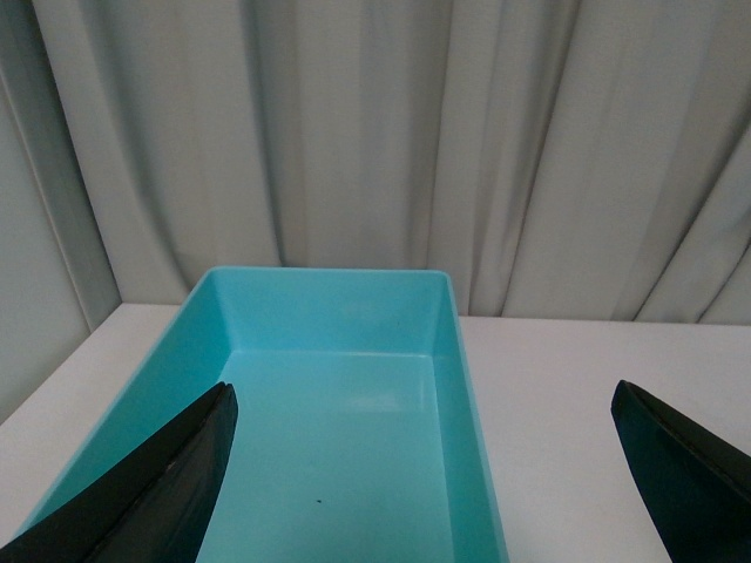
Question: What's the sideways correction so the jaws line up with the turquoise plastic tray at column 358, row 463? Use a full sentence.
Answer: Compared with the fingertips, the turquoise plastic tray sits off to the side by 2.2 centimeters to the left.

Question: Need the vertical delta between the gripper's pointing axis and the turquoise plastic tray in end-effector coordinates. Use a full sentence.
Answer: In the end effector's frame, the turquoise plastic tray's up/down displacement from the approach line is 25.1 centimeters down.

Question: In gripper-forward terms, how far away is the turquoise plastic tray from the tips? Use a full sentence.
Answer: Measured along the approach axis, the fingertips are short of the turquoise plastic tray by 18.6 centimeters.

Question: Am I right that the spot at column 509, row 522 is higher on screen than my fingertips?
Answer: No.

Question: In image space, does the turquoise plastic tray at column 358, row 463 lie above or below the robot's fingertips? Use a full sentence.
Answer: In the picture, the turquoise plastic tray at column 358, row 463 is below the robot's fingertips.

